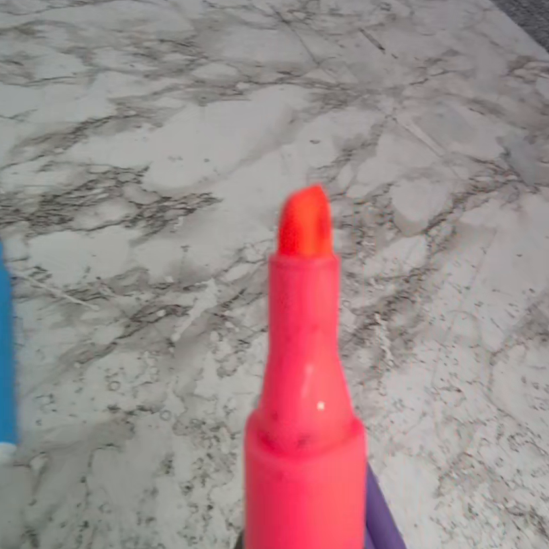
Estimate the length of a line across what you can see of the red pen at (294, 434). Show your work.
Physical span ≈ 1.4 cm
Edge pixels: (245, 434), (364, 435)
Span in the image = √((364 − 245)² + (435 − 434)²) = 119 px
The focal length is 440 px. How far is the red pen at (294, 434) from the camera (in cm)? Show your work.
Depth = focal length × physical span ÷ span in the image = 440 × 1.4 ÷ 119 = 5.2 cm
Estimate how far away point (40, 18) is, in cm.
37.5
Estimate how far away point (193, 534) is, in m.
0.205
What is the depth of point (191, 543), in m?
0.203
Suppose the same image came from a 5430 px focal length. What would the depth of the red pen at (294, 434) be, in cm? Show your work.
Depth = focal length × physical span ÷ span in the image = 5430 × 1.4 ÷ 119 = 63.9 cm
